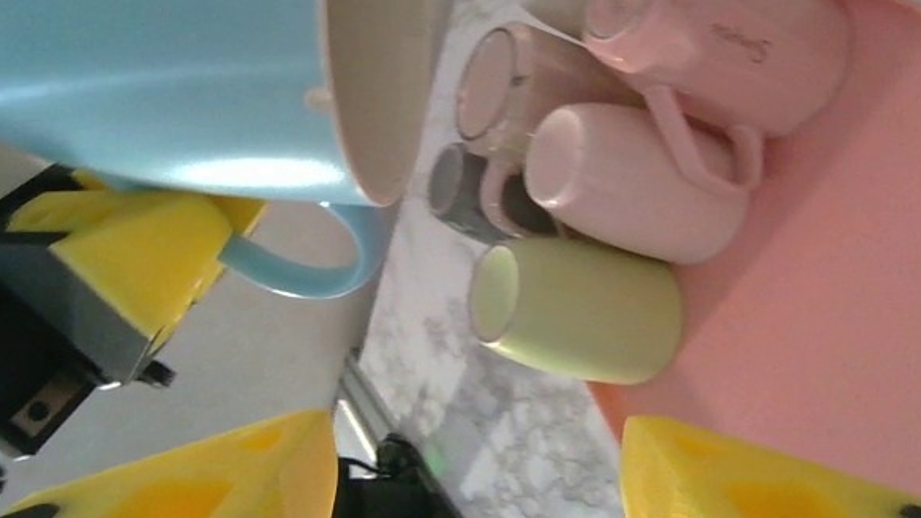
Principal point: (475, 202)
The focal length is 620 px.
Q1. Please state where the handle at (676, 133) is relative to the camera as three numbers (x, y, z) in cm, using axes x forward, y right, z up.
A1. (29.5, 9.6, 3.3)

